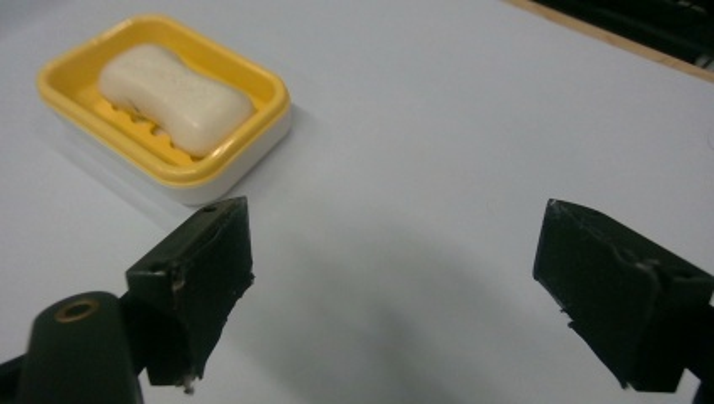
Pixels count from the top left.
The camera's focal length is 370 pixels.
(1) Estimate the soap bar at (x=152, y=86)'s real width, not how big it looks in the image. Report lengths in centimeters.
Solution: Approx. 3.8 centimeters.
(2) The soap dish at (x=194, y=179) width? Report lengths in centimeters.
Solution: Approx. 13.2 centimeters.
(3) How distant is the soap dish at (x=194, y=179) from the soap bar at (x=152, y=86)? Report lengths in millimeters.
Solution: Approx. 64 millimeters.
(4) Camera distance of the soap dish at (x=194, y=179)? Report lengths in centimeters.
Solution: Approx. 18.7 centimeters.
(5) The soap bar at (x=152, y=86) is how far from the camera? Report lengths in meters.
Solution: Approx. 0.204 meters.
